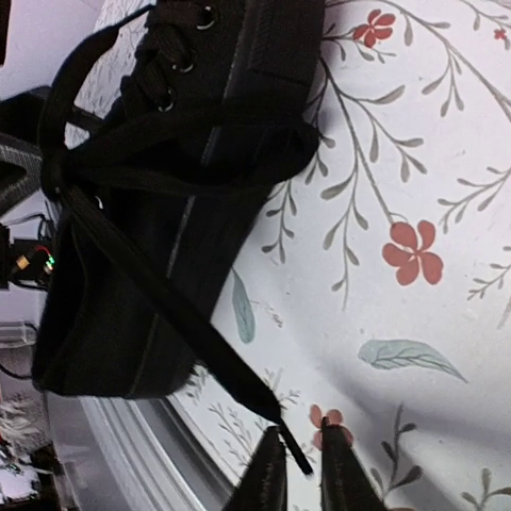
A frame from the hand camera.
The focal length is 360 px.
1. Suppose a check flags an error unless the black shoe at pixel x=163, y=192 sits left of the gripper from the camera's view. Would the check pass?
yes
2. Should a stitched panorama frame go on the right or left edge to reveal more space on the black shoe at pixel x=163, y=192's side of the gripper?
left
